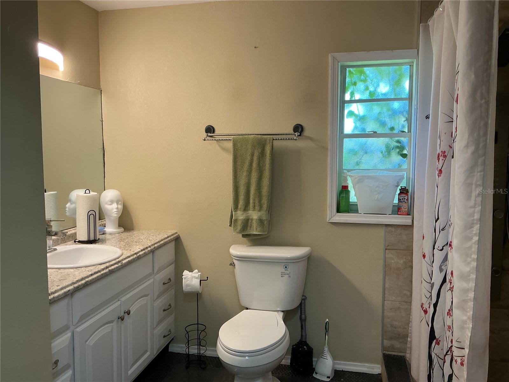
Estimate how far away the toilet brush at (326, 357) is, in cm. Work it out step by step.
Edge pixels: (328, 319), (314, 377)
Real span across the view ≈ 37.0 cm
Span in the image = √((328 − 314)² + (377 − 319)²) = 60 px
Focal length ≈ 430 px
Distance from the camera = focal length × real span / span in the image = 430 × 37.0 / 60 = 265.2 cm
